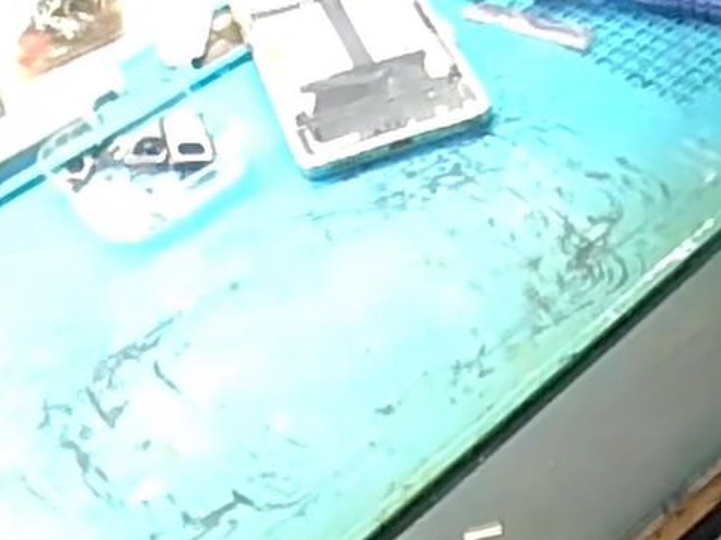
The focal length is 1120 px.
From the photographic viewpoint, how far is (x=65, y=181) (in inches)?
16.91

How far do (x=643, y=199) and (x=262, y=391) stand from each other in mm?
145

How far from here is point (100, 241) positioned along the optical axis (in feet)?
1.340

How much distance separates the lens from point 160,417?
1.153 feet

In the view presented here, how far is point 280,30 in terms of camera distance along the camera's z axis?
469mm

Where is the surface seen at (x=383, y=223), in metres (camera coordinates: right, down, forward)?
(0.008, -0.016, 0.393)

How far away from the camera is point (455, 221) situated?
387 millimetres

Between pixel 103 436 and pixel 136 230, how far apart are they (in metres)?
0.088

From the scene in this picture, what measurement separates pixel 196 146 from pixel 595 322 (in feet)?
0.551

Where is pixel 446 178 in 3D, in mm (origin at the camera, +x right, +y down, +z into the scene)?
(31, -33, 406)

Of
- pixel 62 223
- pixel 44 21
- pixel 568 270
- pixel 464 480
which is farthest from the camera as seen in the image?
pixel 44 21

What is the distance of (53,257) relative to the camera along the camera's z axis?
0.405 meters

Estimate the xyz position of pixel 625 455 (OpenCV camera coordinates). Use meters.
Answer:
(0.076, 0.053, 0.317)

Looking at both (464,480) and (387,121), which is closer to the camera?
(464,480)

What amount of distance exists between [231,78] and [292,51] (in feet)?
0.088

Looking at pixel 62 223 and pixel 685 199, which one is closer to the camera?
pixel 685 199

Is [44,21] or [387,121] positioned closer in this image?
[387,121]

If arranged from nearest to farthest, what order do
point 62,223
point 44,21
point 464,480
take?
point 464,480, point 62,223, point 44,21

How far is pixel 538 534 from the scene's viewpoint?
0.993ft

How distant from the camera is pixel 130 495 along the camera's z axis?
0.334 meters

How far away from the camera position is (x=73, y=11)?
504mm

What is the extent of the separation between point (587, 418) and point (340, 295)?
0.094m

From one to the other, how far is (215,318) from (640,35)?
0.207 m
